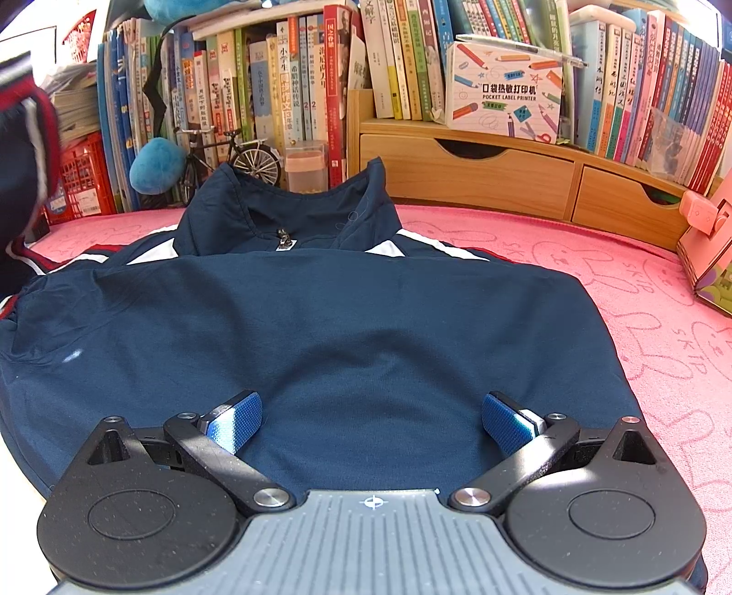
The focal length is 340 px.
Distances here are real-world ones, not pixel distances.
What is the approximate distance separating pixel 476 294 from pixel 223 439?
14.6 cm

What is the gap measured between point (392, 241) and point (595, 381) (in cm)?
15.3

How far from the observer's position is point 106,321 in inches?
6.80

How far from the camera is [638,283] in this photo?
0.816 feet

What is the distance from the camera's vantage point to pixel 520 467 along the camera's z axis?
0.210ft

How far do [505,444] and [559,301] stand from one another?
4.55 inches

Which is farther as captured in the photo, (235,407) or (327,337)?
(327,337)

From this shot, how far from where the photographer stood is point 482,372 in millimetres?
154

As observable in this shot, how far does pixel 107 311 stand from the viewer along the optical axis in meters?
0.179

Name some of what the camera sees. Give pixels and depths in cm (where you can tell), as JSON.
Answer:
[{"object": "pink box", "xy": [704, 260]}, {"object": "pink mat", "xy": [640, 320], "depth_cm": 20.6}, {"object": "navy track jacket", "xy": [320, 329], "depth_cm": 16.2}]

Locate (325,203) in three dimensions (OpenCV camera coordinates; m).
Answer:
(-0.045, -0.101, 0.297)

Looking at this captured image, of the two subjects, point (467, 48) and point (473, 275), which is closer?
point (473, 275)

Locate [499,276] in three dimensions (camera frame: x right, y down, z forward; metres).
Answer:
(0.074, -0.023, 0.193)

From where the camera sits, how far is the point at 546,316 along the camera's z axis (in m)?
0.176

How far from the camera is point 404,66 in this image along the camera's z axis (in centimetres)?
32.0

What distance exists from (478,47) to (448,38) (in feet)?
0.269

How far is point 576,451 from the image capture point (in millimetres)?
75
